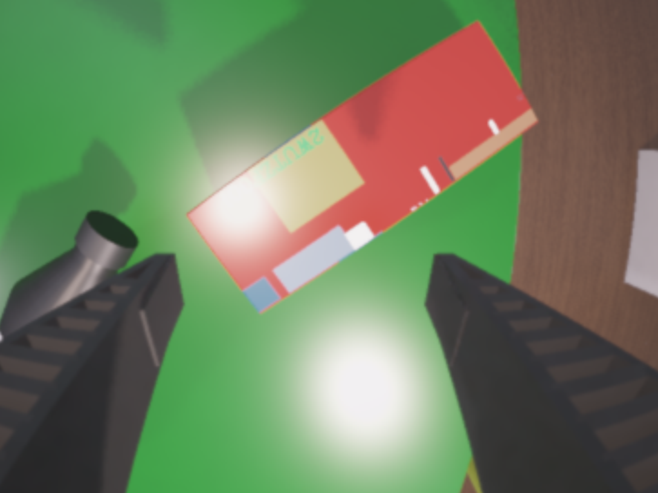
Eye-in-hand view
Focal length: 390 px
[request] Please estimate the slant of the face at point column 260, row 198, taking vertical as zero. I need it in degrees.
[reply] ~90°
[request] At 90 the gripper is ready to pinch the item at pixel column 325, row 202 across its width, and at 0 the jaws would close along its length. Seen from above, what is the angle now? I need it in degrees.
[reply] ~35°
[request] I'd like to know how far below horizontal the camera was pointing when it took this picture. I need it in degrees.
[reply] ~77°
